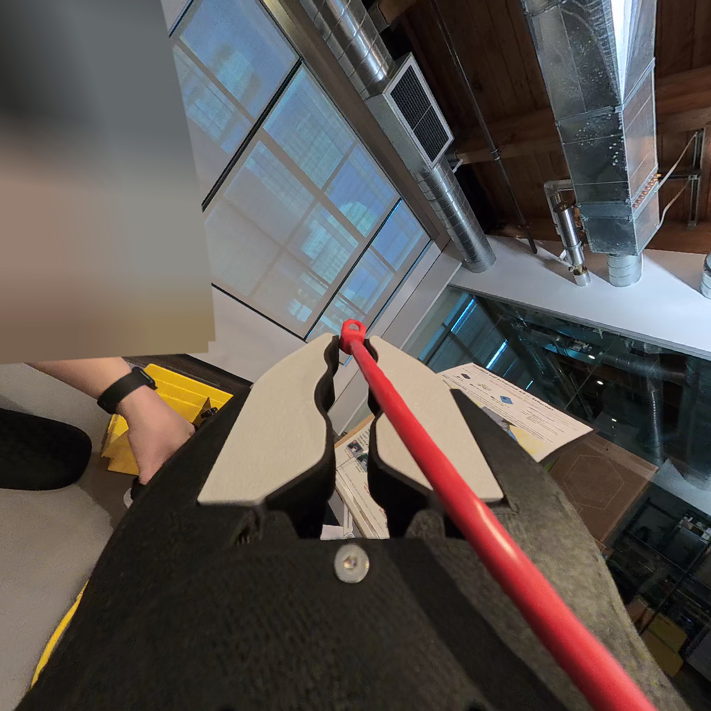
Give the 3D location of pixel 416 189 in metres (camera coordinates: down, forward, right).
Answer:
(-1.920, 3.449, 0.709)

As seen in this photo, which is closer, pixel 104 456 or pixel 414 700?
pixel 414 700

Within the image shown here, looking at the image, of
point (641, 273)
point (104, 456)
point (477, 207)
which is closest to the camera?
point (104, 456)

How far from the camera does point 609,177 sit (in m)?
1.751

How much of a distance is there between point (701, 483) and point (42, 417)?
710.3 centimetres

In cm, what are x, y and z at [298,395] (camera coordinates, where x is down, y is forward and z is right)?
(1.3, 9.3, -1.8)

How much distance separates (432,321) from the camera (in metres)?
4.001

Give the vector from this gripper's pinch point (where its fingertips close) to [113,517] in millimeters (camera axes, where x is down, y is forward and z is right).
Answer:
(225, 257, -325)

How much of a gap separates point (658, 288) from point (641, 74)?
1626 millimetres

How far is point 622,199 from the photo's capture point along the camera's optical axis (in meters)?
1.828

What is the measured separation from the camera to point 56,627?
0.923ft

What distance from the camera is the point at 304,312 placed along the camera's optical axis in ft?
11.361

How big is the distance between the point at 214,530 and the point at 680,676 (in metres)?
6.245

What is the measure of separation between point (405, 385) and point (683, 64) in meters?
2.968

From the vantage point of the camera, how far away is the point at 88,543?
1.169 feet

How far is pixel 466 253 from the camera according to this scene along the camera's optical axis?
11.166 ft

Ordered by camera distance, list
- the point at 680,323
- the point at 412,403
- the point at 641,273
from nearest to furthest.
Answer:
the point at 412,403 < the point at 680,323 < the point at 641,273

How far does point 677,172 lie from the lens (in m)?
2.121

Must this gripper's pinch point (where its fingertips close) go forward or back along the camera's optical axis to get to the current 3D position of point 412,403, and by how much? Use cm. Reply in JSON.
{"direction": "back", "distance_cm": 5.5}

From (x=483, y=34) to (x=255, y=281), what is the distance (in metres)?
2.645

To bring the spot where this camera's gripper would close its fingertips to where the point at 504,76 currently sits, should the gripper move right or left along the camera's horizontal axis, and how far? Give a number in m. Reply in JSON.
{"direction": "right", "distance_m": 1.160}

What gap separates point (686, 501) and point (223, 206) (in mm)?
7196

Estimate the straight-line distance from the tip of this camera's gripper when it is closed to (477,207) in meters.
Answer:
4.201

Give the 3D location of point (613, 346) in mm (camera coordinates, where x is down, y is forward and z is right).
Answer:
(-103, 3398, 2933)

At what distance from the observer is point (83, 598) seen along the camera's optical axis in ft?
0.163

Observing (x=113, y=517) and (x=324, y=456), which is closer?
(x=324, y=456)

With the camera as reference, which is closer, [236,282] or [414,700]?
[414,700]
